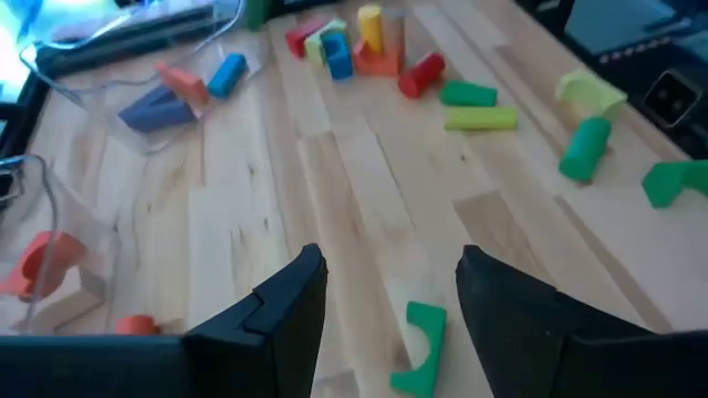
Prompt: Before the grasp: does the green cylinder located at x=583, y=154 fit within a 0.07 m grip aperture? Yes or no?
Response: yes

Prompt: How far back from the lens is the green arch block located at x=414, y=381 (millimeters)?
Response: roughly 255 mm

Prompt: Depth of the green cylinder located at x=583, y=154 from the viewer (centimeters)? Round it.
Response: roughly 33 cm

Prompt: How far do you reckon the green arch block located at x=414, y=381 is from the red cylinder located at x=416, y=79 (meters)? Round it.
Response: roughly 0.32 m

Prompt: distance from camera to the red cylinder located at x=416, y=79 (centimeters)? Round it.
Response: roughly 42 cm

